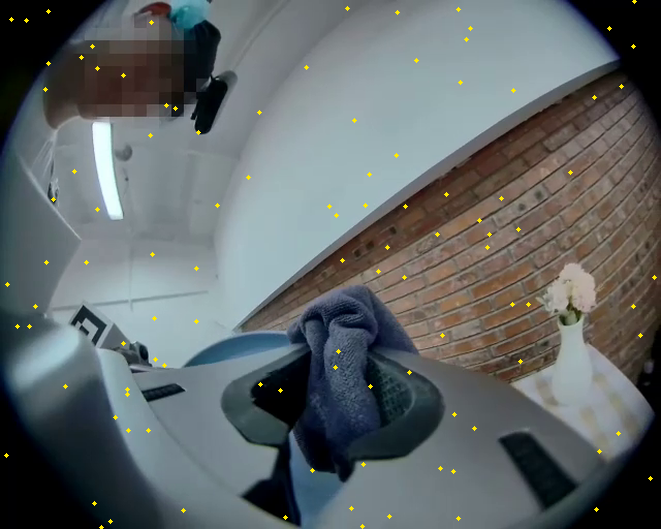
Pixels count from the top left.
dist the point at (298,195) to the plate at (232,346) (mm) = 814
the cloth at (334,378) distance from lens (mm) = 76
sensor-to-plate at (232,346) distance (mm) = 128
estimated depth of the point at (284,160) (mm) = 880
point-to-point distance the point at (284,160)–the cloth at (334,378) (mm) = 1125
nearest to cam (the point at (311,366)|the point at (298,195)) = point at (311,366)
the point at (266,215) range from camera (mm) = 1057
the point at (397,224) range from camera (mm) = 617
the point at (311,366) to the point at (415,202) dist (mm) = 667
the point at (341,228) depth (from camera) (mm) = 632
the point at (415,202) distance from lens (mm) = 561
